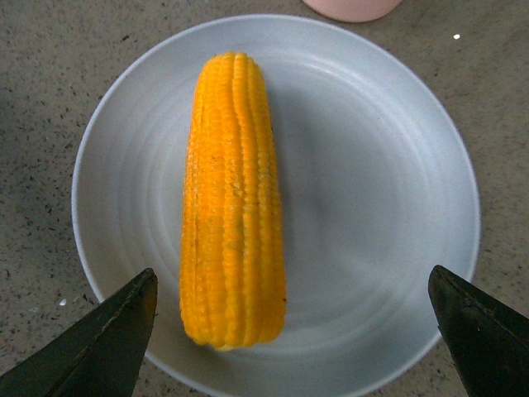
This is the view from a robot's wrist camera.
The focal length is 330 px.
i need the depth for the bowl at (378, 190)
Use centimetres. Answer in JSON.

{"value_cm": 21.0}

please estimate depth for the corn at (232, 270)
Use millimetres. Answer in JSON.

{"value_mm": 142}

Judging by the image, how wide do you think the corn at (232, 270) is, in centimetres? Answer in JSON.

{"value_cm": 4.7}

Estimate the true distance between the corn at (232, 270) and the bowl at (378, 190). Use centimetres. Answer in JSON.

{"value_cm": 11.6}

